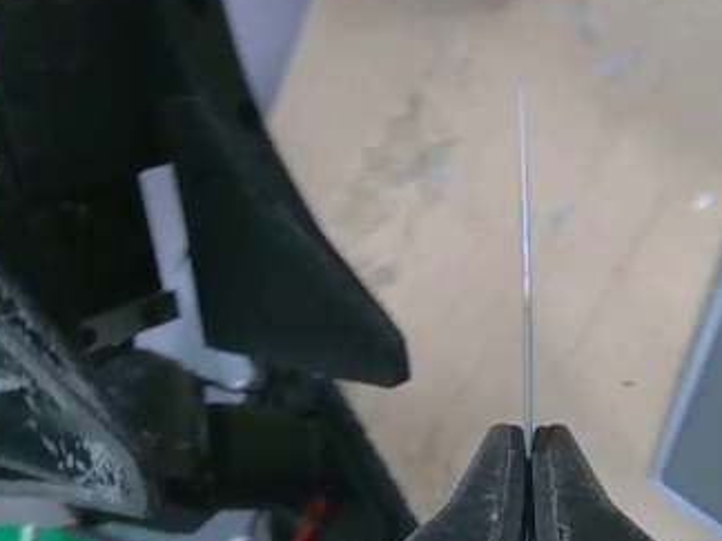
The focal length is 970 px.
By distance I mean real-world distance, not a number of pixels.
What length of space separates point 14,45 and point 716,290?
22.5cm

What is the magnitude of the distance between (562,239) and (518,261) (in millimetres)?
33

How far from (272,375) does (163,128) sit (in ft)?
1.25

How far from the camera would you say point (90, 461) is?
0.19m

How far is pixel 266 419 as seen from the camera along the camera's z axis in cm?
55.8

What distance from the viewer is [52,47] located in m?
0.25

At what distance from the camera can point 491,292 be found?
46.8cm

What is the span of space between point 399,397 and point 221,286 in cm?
27.9

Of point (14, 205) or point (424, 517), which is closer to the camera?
point (14, 205)

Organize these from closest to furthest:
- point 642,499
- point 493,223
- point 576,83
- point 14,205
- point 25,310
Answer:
point 25,310, point 14,205, point 642,499, point 576,83, point 493,223

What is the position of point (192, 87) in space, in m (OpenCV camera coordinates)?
(-0.041, -0.046, 0.260)

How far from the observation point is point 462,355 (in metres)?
0.48

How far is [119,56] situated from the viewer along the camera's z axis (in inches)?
10.34

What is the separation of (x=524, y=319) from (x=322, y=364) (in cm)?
21.2

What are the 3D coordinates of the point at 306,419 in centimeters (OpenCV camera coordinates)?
(-2.9, 8.7, 57.2)

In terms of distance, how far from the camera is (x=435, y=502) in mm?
486

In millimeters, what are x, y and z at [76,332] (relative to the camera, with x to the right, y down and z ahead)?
(-69, 16, 258)

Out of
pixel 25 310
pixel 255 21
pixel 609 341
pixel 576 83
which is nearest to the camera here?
pixel 25 310

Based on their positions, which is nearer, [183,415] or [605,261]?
[605,261]

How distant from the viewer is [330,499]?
557mm

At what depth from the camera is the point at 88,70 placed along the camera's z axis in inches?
10.15

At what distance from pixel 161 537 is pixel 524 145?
0.48m

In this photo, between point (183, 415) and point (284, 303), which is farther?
point (183, 415)
